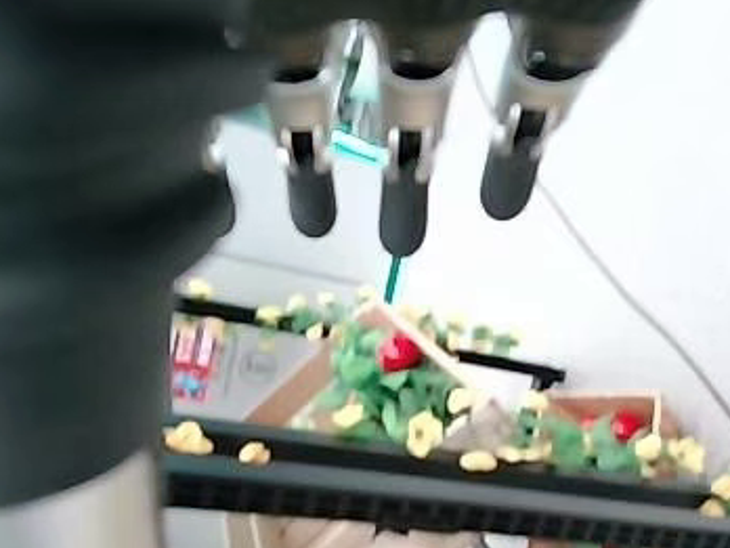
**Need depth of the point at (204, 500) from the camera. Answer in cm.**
roughly 42.2 cm

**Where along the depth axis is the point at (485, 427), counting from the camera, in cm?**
roughly 70.7 cm

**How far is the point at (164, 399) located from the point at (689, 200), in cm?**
roughly 119.3 cm

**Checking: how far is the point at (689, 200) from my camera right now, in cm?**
roughly 113.7 cm

